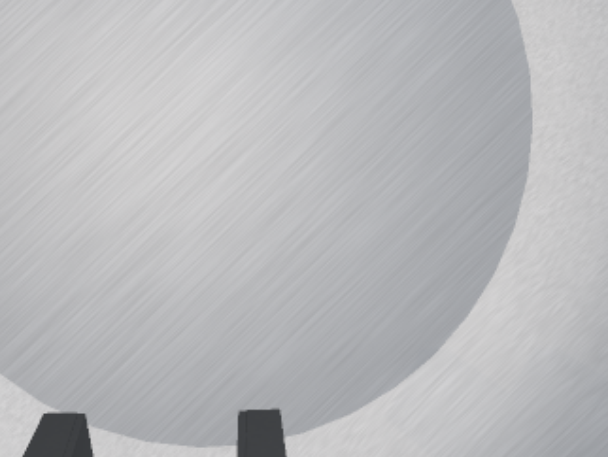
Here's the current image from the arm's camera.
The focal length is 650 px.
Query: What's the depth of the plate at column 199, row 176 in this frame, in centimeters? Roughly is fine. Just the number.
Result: 15
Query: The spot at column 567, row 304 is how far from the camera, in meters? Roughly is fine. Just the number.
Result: 0.17
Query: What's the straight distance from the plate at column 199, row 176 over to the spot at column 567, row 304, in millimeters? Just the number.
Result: 102
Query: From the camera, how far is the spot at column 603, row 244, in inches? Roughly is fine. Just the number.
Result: 7
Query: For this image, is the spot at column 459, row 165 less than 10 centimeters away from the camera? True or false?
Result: False
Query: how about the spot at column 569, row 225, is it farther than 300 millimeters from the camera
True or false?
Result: False
